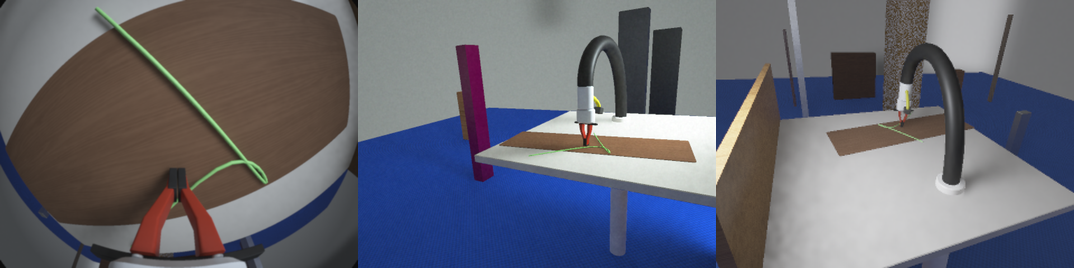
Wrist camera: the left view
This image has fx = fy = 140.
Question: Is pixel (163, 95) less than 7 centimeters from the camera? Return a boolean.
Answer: False

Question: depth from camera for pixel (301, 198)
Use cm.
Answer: 17.7 centimeters

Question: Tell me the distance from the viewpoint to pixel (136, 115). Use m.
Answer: 0.104 meters

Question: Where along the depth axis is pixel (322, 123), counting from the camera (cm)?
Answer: 11.3 centimeters

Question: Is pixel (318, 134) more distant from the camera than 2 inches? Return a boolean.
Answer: True

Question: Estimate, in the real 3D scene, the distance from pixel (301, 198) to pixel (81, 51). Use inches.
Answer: 16.0 inches

